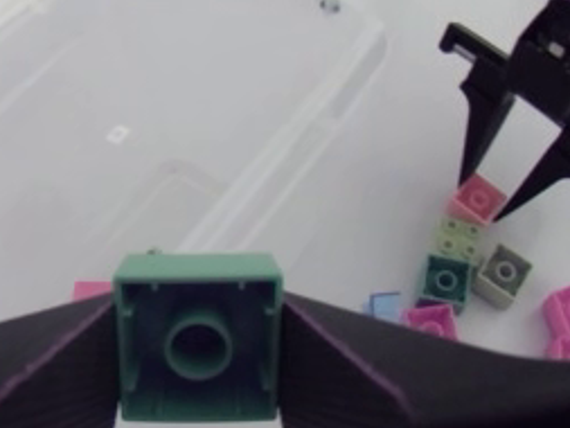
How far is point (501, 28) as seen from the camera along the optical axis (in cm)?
47.9

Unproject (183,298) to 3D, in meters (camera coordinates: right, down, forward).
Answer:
(-0.019, 0.016, 0.094)

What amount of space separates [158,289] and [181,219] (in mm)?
280

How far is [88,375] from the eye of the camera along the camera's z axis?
0.241ft

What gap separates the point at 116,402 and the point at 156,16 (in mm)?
262

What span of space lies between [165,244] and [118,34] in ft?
0.49

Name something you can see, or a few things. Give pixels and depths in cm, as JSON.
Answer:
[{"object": "green brick", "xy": [199, 318], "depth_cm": 9.2}, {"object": "container", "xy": [154, 95], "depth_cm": 35.1}]

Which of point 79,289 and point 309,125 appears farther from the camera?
point 79,289

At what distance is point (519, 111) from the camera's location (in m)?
0.41

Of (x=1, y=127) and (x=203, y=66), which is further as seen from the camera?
(x=203, y=66)

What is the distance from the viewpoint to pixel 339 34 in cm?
23.6

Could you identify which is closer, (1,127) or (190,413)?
(190,413)

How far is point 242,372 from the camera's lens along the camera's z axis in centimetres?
9.8

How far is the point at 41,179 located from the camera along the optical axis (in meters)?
0.30

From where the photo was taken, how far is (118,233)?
1.194 ft

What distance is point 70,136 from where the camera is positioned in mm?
302

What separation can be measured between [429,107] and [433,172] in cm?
6.9

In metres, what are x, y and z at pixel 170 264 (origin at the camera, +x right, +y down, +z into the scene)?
(-0.022, 0.010, 0.097)
